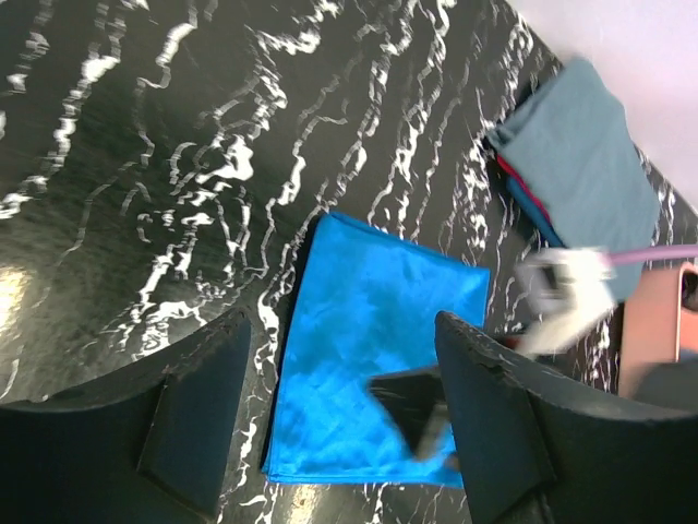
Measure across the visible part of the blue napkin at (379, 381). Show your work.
Physical span ≈ 24.7 cm
Edges: (361, 483), (404, 241)
Apparent span = sqrt((404 - 361)^2 + (483 - 241)^2) = 246 px
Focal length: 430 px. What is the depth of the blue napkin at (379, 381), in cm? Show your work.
Depth = focal length * physical span / apparent span = 430 * 24.7 / 246 = 43.2 cm
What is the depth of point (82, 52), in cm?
31.9
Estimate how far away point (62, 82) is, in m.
0.312
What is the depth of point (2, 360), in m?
0.284
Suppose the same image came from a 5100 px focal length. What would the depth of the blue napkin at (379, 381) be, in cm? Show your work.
Depth = focal length * physical span / apparent span = 5100 * 24.7 / 246 = 512.1 cm
